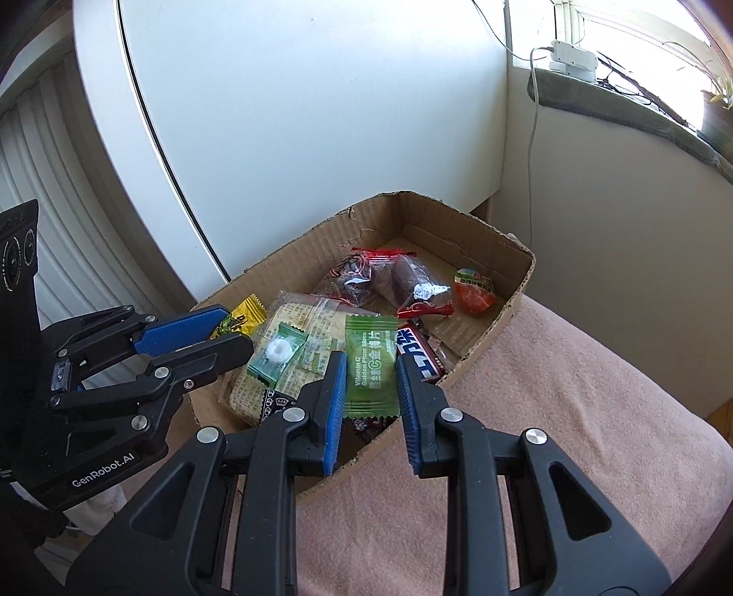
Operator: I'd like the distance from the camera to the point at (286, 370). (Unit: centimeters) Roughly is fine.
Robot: 18
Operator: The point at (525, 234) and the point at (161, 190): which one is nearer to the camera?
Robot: point at (161, 190)
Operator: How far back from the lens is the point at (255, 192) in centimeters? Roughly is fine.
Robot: 24
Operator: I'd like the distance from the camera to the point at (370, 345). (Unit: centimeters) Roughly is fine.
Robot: 12
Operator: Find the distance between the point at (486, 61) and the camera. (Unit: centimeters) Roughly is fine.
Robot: 35
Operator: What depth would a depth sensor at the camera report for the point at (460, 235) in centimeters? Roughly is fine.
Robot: 25
